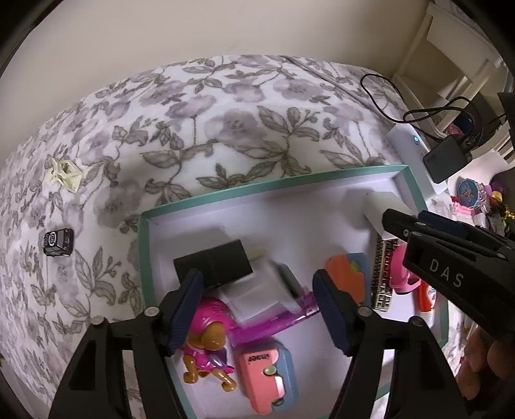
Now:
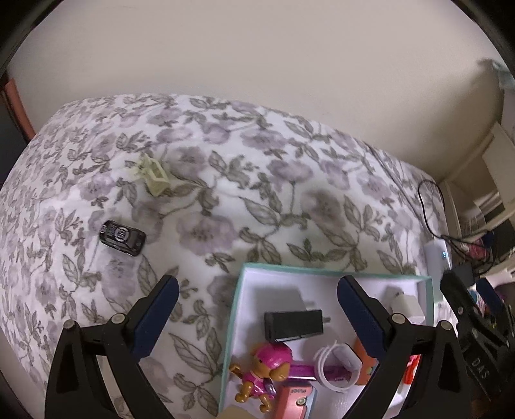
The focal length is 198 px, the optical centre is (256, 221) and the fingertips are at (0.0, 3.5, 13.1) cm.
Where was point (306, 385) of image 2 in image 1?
[267, 348]
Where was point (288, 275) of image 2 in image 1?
[200, 210]
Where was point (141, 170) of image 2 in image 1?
[53, 174]
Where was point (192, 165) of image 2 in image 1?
[98, 147]
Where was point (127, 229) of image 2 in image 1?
[55, 232]
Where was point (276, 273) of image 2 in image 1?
[186, 214]
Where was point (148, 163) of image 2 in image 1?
[57, 166]
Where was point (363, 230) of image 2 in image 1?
[293, 134]
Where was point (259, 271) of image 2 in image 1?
[166, 219]
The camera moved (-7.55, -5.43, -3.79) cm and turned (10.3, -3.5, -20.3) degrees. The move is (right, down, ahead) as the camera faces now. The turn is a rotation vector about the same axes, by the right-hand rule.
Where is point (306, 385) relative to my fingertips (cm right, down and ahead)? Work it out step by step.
Same point in image 1: (267, 348)
Lens distortion: too large to triangulate
Depth by eye ≈ 15.0 cm
Right of the camera ≈ 5.3 cm
Down from the camera ≈ 17.4 cm
From the fingertips = (right, down, depth) − fingertips = (5.3, 17.4, 15.0) − (0.0, 3.5, 13.1) = (5.3, 13.9, 1.9) cm
Between the fingers? no
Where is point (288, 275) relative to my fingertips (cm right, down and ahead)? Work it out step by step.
Same point in image 1: (200, 210)
Lens distortion: small
With the camera's turn undone = (200, 210) rotated by (-10.3, 3.5, 20.3) degrees = (214, 228)
Disparity in x = 214 − 288 = -74 px
Pixels from centre = 214 − 256 = -42 px
Depth = (focal length × move right − pixels from centre × move ahead) / disparity = (198 × (-7.55) − (-42) × (-3.79)) / (-74) = (-1494.9 − 159.18) / (-74) = -1654.08 / (-74) = 22.4 cm
Right of the camera ≈ 3.7 cm
Down from the camera ≈ 6.3 cm
From the fingertips = (right, down, depth) − fingertips = (3.7, 6.3, 22.4) − (0.0, 3.5, 13.1) = (3.7, 2.8, 9.3) cm
Between the fingers? no
